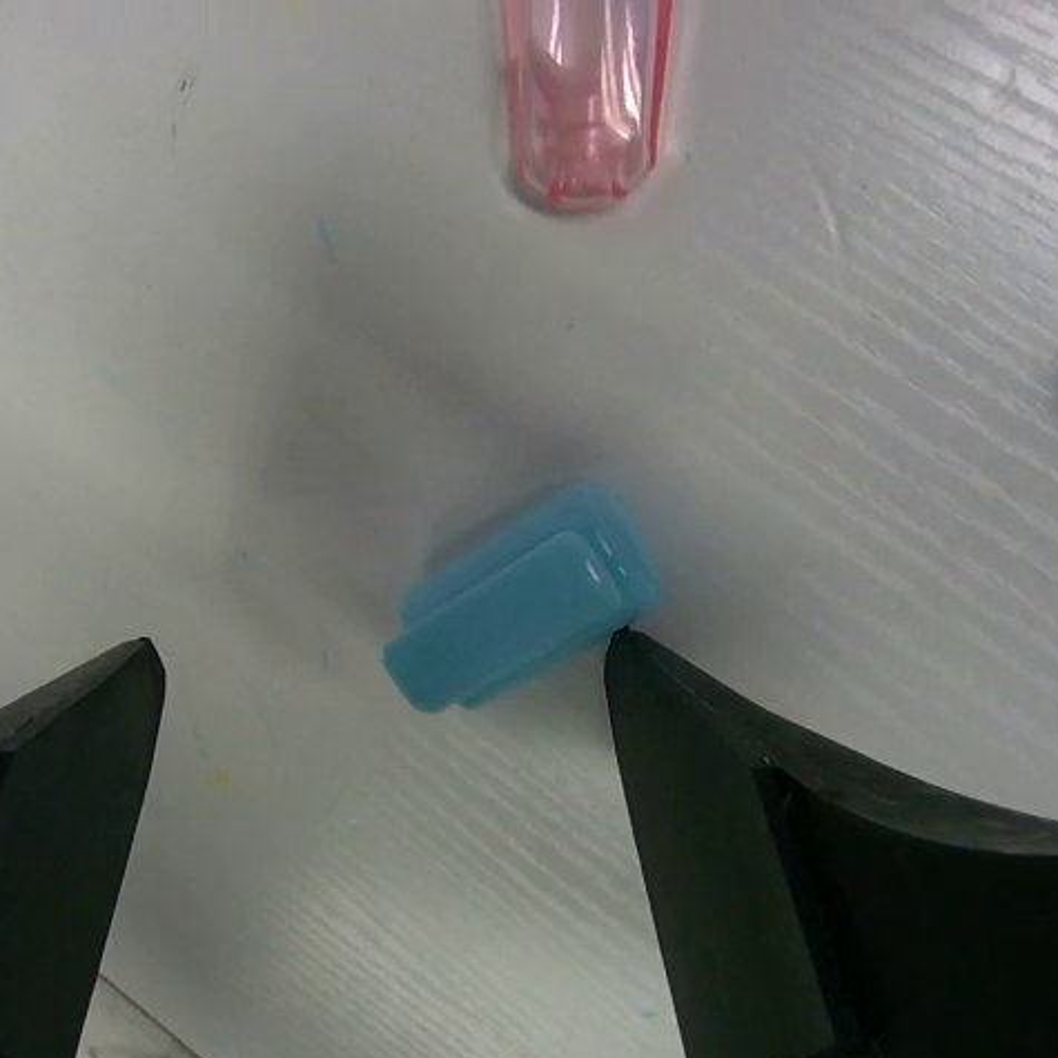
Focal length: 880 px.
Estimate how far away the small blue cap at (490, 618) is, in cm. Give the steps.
Real size ~ 4.8 cm
Edges: (393, 676), (637, 532)
Size in pixels = sqrt((637 - 393)**2 + (676 - 532)**2) = 283 px
Depth = focal length * real size / size in pixels = 880 * 4.8 / 283 = 14.9 cm
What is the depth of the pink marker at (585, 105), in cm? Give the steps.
Real size ~ 2.2 cm
Edges: (508, 105), (660, 105)
Size in pixels = 660 - 508 = 152 px
Depth = focal length * real size / size in pixels = 880 * 2.2 / 152 = 12.7 cm
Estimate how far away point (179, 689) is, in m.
0.187
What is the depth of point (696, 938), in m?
0.104
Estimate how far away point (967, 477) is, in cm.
13.1
